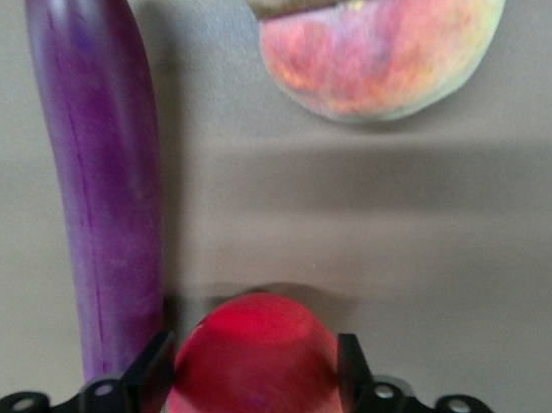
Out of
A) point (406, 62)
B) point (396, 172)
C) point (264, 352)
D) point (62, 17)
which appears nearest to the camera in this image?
point (406, 62)

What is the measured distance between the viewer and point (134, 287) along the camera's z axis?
0.17m

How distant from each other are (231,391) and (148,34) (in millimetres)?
147

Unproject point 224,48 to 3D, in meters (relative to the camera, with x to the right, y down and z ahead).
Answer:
(-0.022, -0.067, 0.165)

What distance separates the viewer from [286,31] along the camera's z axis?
0.11m

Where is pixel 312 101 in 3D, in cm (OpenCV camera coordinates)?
(1.2, -3.3, 12.3)

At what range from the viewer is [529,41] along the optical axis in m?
0.15

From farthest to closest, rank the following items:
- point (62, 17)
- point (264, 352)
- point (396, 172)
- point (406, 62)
point (396, 172) > point (264, 352) > point (62, 17) > point (406, 62)

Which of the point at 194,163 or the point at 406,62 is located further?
the point at 194,163

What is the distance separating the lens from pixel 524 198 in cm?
16.7

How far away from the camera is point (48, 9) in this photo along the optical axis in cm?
12.3

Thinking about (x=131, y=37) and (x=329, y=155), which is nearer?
(x=131, y=37)

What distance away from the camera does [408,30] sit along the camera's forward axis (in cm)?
9.7

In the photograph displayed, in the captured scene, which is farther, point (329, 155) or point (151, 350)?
point (329, 155)

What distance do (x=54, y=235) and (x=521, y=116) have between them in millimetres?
225

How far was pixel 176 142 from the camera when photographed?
179 mm

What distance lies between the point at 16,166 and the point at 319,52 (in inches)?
6.46

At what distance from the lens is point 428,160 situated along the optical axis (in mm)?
168

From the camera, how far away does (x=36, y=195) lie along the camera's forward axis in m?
0.20

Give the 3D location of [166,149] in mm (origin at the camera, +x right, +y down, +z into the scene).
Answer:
(-50, -26, 180)

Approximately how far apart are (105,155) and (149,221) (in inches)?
1.31

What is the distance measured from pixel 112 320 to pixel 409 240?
13.7 cm

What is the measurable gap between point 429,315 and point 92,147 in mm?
165
